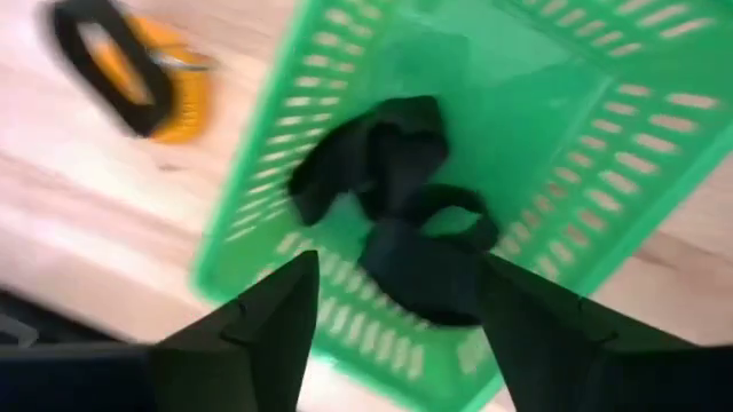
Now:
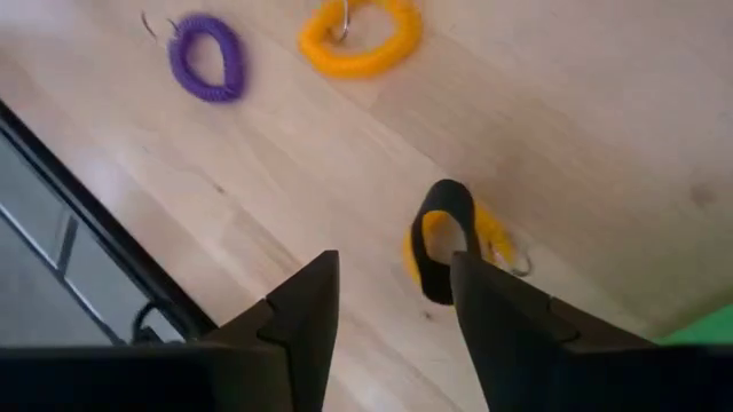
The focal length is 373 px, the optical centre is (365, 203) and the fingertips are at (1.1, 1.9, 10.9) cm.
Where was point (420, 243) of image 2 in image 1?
[95, 69]
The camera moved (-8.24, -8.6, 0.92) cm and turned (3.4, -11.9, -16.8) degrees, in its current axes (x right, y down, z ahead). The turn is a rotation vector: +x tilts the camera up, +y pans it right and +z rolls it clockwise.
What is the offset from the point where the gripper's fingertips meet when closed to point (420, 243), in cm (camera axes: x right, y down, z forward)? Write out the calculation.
Match in image 1: (95, 69)
Lens distortion: small
Corrected for the turn = (95, 69) rotated by (-3.4, 11.9, 16.8) degrees = (241, 53)
Disparity in y = 53 - 243 = -190 px
Pixels from centre = 53 - 203 = -150 px
Depth = (focal length * move down - pixels from centre * move ahead) / disparity = (373 * (-8.6) - (-150) * 0.92) / (-190) = (-3207.8 - (-138)) / (-190) = -3069.8 / (-190) = 16.2 cm
Right of the camera = (x - centre x) * depth / focal length = (420 - 365) * 16.2 / 373 = 2.4 cm
Down from the camera = (y - centre y) * depth / focal length = (243 - 203) * 16.2 / 373 = 1.7 cm
From the fingertips = (right, down, depth) - fingertips = (2.4, 1.7, 16.2) - (1.1, 1.9, 10.9) = (1.3, -0.2, 5.3) cm
Would the fingertips close on that exact spot? no
